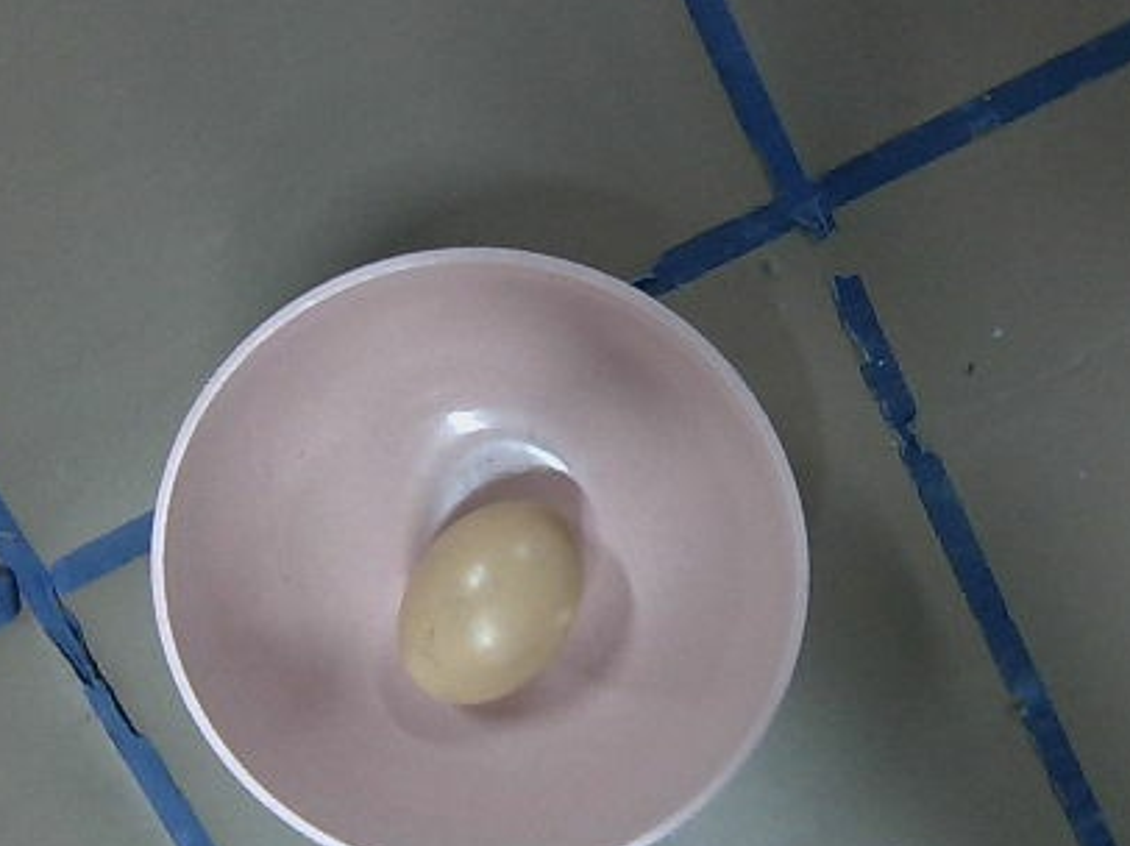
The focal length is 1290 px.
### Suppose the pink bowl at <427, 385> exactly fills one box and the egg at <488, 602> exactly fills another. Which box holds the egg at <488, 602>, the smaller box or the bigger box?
the smaller box

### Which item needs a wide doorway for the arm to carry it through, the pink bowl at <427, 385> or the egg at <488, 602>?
the pink bowl

